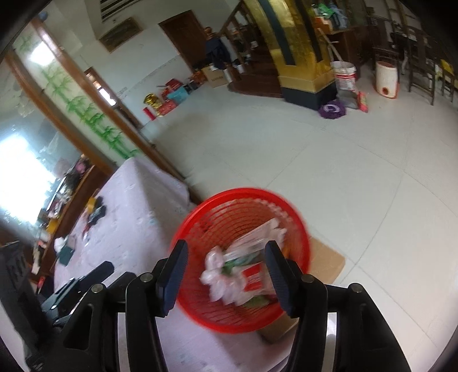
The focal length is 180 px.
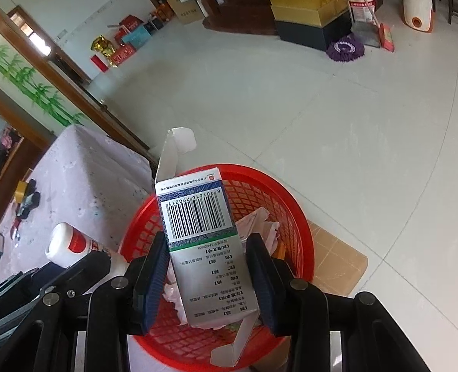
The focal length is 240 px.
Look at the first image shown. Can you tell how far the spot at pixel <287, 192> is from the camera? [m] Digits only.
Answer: 1.15
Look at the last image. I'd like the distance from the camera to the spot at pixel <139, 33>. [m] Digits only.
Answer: 3.12
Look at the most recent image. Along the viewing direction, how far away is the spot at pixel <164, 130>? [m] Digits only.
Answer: 1.70
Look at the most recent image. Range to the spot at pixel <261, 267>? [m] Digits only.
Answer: 0.10
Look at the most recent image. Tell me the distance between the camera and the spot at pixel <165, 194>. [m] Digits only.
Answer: 0.12
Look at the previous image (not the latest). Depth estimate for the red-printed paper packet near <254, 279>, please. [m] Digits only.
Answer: 0.24
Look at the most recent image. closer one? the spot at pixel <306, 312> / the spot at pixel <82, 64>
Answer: spot at pixel <306, 312>
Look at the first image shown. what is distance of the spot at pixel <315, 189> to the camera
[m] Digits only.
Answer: 1.05
